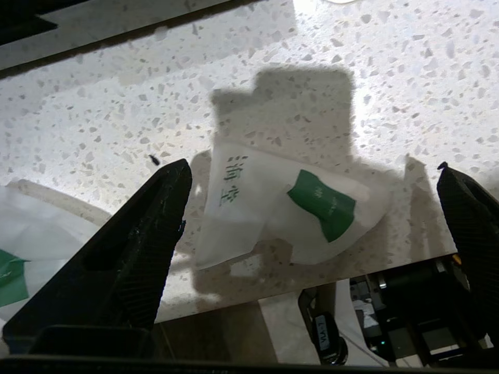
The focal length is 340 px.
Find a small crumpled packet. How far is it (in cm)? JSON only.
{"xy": [287, 207], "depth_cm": 12.9}
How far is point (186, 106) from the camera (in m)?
0.164
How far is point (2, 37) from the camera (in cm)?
12.7
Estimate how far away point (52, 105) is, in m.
0.168
